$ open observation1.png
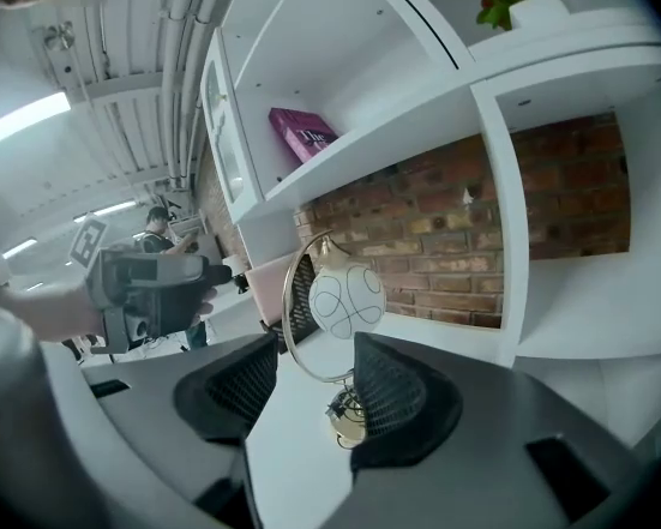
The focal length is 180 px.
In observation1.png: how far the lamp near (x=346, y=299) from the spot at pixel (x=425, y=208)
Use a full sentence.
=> Measured point to point, the lamp near (x=346, y=299) and the spot at pixel (x=425, y=208) are 35.8 cm apart.
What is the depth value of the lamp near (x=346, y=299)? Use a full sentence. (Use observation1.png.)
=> The camera's distance to the lamp near (x=346, y=299) comes out to 26.6 cm.
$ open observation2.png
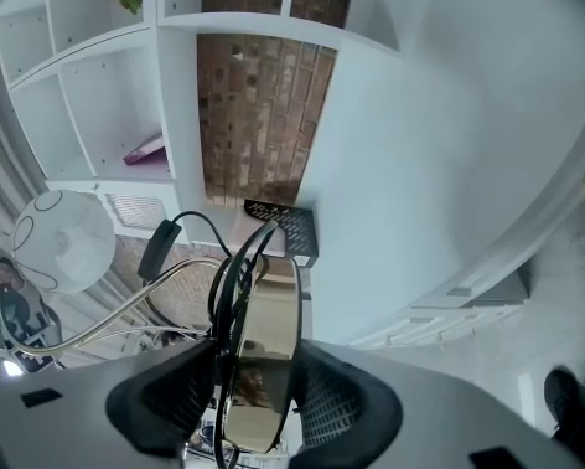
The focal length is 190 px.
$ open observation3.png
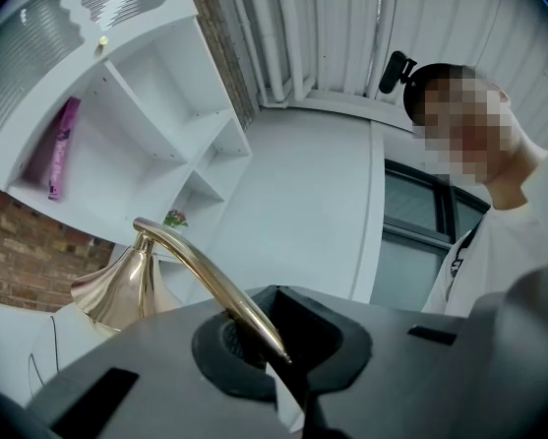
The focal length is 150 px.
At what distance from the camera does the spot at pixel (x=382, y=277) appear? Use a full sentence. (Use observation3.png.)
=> Judging by eye, the spot at pixel (x=382, y=277) is 95.9 cm from the camera.
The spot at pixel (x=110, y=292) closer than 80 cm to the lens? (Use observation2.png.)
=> No.
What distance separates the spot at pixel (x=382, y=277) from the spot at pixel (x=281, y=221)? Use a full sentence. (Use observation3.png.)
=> The distance of the spot at pixel (x=382, y=277) from the spot at pixel (x=281, y=221) is about 90.9 cm.
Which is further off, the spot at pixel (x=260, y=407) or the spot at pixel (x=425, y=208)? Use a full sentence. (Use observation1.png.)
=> When the spot at pixel (x=260, y=407) and the spot at pixel (x=425, y=208) are compared by camera distance, the farther is the spot at pixel (x=425, y=208).
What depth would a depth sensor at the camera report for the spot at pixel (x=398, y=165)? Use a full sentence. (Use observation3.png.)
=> Looking through the camera, the spot at pixel (x=398, y=165) is about 122.6 cm away.
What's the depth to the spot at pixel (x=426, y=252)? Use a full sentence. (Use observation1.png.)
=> Along the camera's viewing axis, the spot at pixel (x=426, y=252) is 49.7 cm out.
